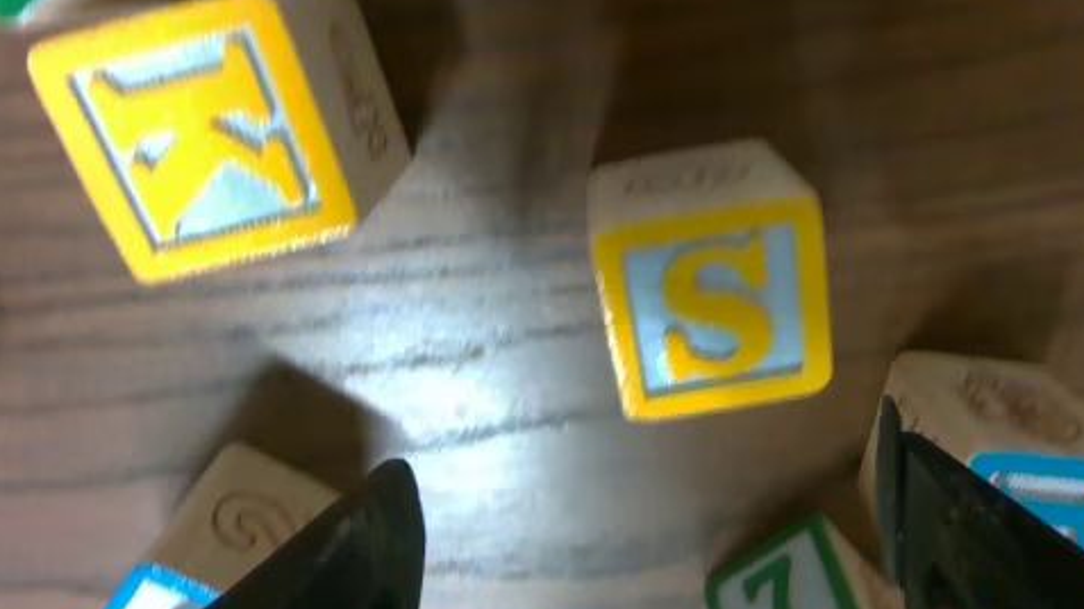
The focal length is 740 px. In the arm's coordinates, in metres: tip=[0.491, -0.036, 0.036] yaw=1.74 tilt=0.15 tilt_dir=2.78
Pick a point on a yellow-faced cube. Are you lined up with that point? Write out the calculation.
Yellow-faced cube: at (703, 212)
Going straight down, the gripper lands at: (616, 358)
Error right in the picture: about 0.009 m
Error up in the picture: about 0.037 m
Picture right, in the arm's axes = (cos(yaw), sin(yaw)) = (cos(1.74), sin(1.74)) = (-0.168, 0.986)
Picture up, in the arm's axes = (-sin(yaw), cos(yaw)) = (-0.986, -0.168)
Move = error right * picture right + error up * picture up = 0.009 * (-0.168, 0.986) + 0.037 * (-0.986, -0.168) = (-0.038, 0.003) m
Target = tip + move = (0.491, -0.036) + (-0.038, 0.003) = (0.453, -0.033) m
Distance to move = sqrt((-0.038)^2 + 0.003^2) = 0.038 m
Lined up (within 0.02 m)? 0.038 >= 0.02, so no
